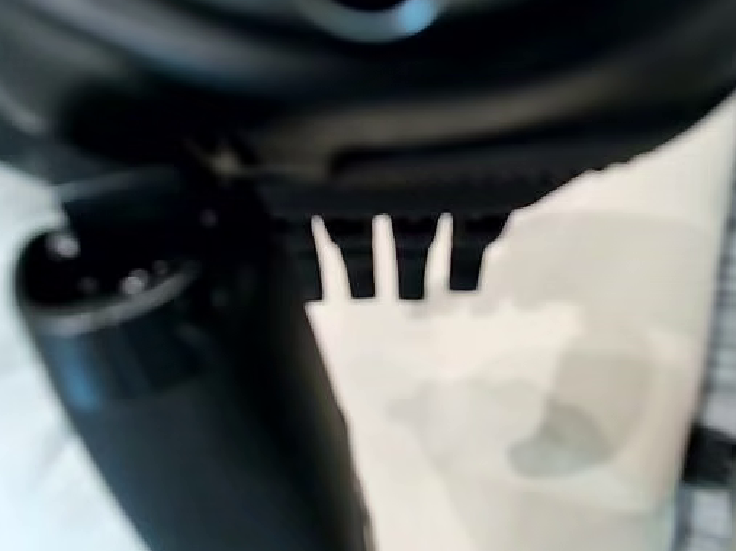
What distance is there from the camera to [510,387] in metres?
0.223

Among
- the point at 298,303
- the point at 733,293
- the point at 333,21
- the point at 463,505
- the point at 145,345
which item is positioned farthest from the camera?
the point at 733,293

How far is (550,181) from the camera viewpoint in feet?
0.229

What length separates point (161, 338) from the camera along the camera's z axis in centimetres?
7.0

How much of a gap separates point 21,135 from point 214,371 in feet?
0.134

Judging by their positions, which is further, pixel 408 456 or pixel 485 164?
pixel 408 456

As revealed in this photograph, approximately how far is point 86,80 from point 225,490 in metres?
0.069

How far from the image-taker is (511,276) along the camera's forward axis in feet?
0.779

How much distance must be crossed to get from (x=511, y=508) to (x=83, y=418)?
0.673 ft

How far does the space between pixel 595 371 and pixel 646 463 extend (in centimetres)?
6.8

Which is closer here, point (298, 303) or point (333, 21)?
point (333, 21)

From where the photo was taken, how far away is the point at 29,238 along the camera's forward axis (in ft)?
0.262

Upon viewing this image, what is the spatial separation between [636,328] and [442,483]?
5.72 inches

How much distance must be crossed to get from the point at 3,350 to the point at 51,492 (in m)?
0.086

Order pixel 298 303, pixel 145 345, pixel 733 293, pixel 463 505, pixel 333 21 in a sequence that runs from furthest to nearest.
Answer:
pixel 733 293
pixel 463 505
pixel 298 303
pixel 145 345
pixel 333 21

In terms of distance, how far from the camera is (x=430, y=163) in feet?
0.198

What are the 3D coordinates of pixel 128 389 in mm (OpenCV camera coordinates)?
(-37, 18, 72)

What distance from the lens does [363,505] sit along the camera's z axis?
0.359 ft

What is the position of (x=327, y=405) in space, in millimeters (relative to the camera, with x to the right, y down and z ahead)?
(-9, 29, 97)

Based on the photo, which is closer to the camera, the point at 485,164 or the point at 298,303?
the point at 485,164

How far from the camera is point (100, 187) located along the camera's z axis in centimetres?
6.7

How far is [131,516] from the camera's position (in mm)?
86

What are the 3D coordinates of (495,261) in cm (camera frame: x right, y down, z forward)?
(7.2, -0.8, 24.2)
